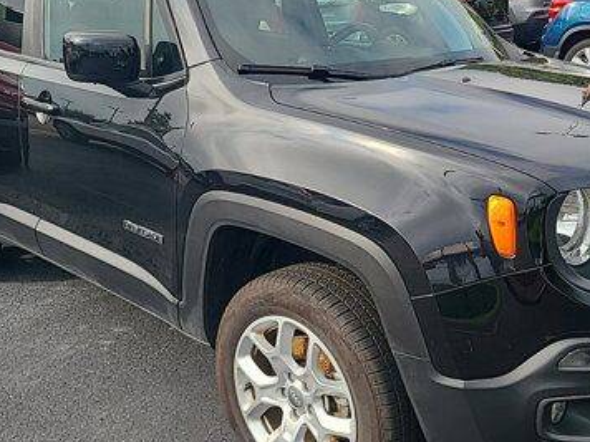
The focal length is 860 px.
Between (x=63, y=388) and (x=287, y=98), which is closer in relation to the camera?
(x=287, y=98)

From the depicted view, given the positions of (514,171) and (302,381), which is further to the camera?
(302,381)

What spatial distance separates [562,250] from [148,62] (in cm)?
168

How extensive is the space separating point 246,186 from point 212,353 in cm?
140

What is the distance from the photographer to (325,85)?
117 inches

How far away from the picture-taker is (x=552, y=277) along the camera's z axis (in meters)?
2.23

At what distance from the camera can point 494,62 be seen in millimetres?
3532

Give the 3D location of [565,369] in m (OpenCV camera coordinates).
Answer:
(0.70, 0.38, 2.23)

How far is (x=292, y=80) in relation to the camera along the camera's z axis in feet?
9.77

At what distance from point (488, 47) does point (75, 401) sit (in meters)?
2.29

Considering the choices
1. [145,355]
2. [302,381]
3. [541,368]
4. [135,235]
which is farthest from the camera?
[145,355]

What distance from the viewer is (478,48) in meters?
3.66

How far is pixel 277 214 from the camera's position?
259 centimetres

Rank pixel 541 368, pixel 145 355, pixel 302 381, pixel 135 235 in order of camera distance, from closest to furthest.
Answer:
pixel 541 368
pixel 302 381
pixel 135 235
pixel 145 355

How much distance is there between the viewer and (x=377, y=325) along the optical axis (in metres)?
2.47

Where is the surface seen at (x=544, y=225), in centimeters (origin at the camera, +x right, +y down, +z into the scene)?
(64, 1, 222)

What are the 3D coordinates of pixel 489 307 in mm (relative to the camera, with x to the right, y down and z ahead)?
(504, 222, 2232)

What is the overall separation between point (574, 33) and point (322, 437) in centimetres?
779

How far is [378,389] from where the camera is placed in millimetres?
2439

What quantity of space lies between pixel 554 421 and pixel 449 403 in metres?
0.29

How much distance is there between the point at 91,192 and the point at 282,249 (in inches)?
38.0

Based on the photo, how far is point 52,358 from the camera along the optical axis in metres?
3.90

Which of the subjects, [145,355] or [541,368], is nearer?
[541,368]
